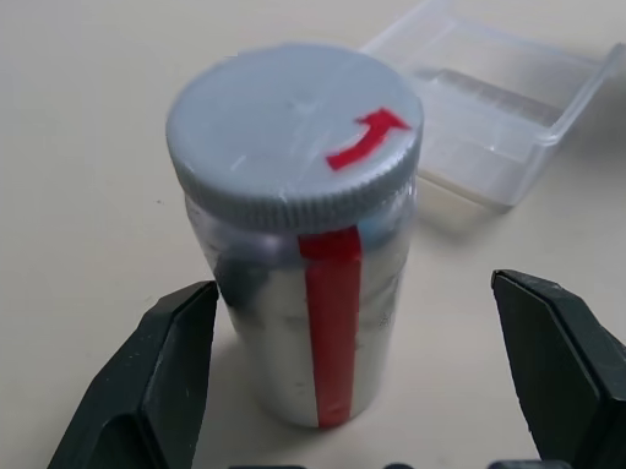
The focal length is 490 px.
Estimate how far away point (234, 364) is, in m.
0.19
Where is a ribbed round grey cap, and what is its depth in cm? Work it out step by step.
Location: (293, 137)
Endpoints: (167, 138), (420, 138)
Apparent size = 420 − 167 = 253 px
Physical size ≈ 4.8 cm
Distance = focal length × physical size ÷ apparent size = 490 × 4.8 ÷ 253 = 9.3 cm
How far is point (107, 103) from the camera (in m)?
0.29
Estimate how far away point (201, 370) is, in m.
0.11
